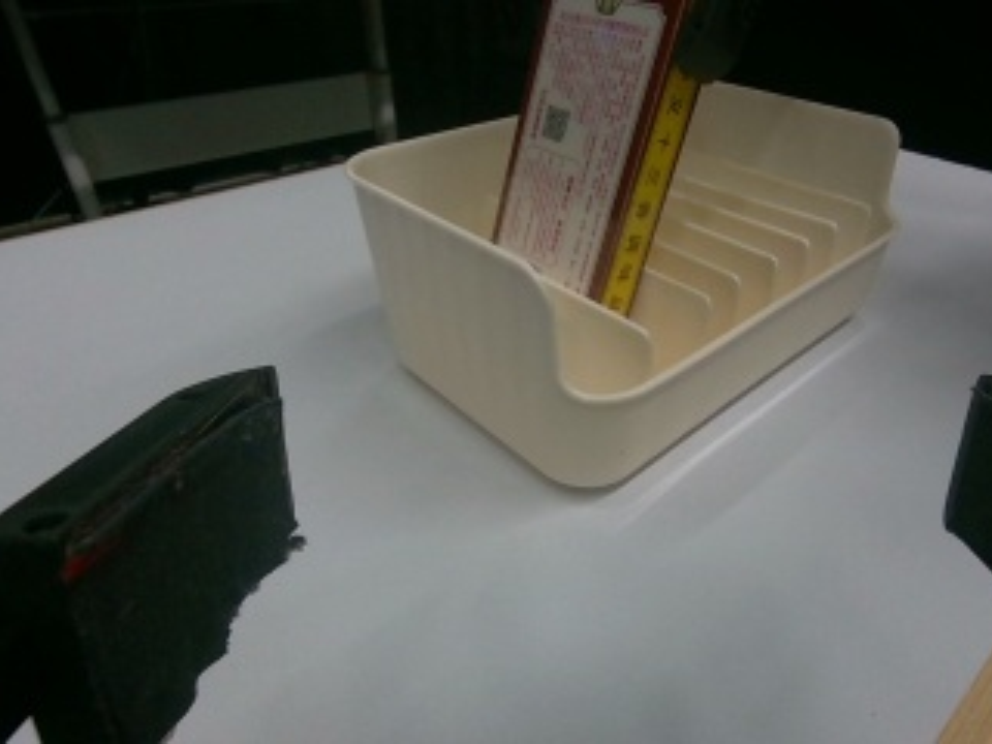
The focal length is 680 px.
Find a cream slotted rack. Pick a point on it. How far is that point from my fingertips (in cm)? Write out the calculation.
Where the fingertips would meet: pixel (612, 417), depth ≈ 11.4 cm
Cream slotted rack: pixel (705, 330), depth ≈ 25.0 cm
Ahead = object depth − fingertip depth = 25.0 − 11.4 = 13.6 cm
Right of the fingertips ≈ 4.6 cm
Down from the fingertips ≈ -2.3 cm
Total distance = √(ahead² + right² + down²) = √(13.6² + 4.6² + (-2.3)²) = 14.5 cm
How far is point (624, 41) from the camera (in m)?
0.220
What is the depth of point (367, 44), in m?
1.737
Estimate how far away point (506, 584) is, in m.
0.216
